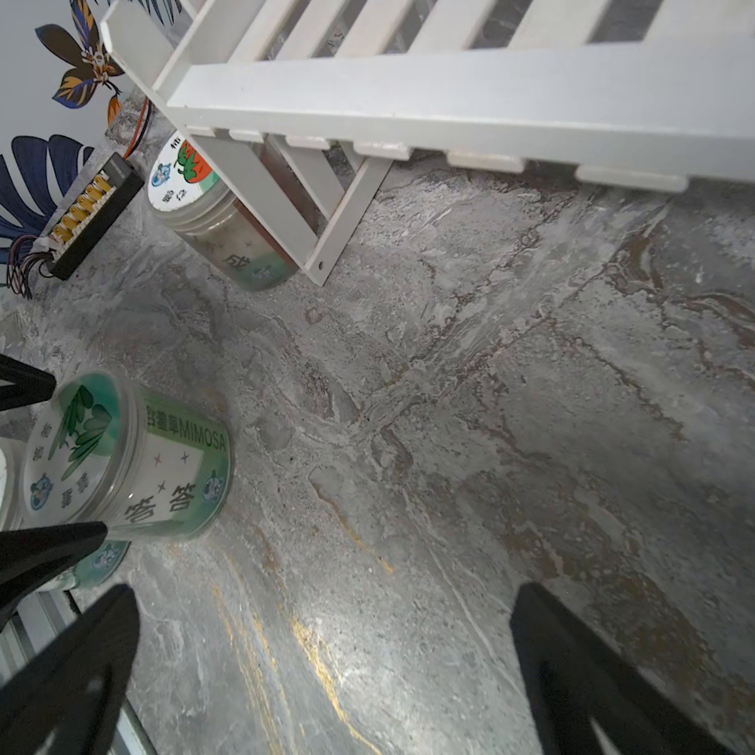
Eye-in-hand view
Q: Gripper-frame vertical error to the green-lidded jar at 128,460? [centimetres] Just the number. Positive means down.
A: +4.3
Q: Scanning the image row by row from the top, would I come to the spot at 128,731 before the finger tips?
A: no
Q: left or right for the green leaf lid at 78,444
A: left
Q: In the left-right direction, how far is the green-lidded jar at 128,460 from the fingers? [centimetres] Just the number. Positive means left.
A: +10.1
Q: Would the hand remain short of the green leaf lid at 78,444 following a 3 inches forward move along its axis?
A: yes
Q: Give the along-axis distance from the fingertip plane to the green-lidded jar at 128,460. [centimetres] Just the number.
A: 10.5
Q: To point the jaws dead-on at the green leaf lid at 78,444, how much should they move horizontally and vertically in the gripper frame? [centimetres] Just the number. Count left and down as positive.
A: (+13.1, +4.2)
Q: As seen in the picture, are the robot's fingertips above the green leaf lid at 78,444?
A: no
